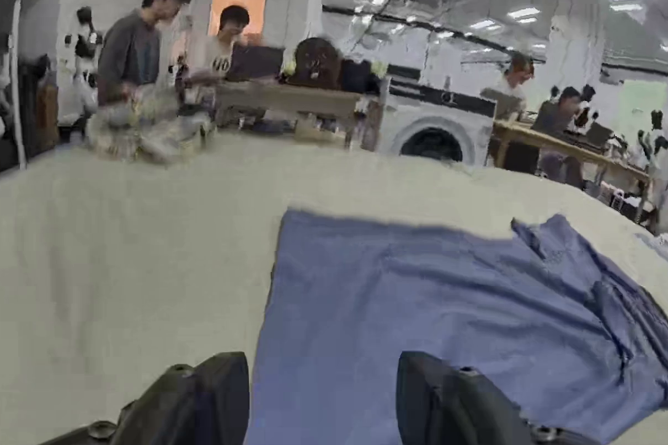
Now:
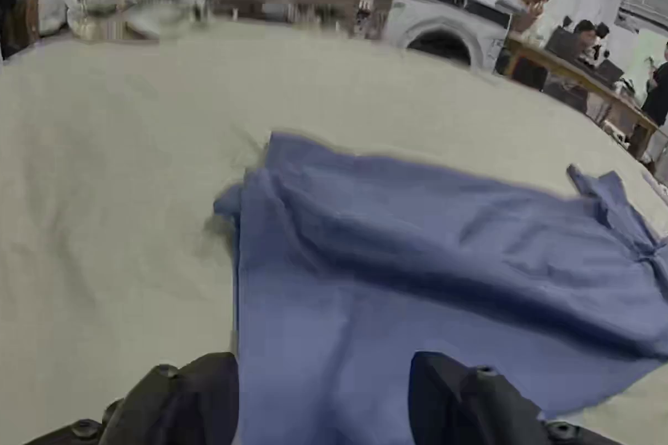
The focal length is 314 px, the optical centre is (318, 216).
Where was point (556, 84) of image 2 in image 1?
[550, 159]
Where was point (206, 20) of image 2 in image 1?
[211, 139]
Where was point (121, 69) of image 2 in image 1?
[135, 191]
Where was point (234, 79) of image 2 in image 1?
[235, 208]
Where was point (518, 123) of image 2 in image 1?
[502, 219]
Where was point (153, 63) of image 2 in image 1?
[163, 187]
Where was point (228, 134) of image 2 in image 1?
[227, 266]
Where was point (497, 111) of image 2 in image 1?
[481, 210]
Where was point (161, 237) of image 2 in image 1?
[171, 357]
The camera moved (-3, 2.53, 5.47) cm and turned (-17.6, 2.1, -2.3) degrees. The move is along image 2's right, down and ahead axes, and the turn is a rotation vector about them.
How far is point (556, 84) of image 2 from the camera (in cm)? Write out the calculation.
In image 1: (550, 159)
Lens distortion: too large to triangulate
Estimated depth: about 191.0 cm
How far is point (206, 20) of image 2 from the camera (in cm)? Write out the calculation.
In image 1: (211, 139)
Lens distortion: too large to triangulate
Estimated depth: about 67.6 cm
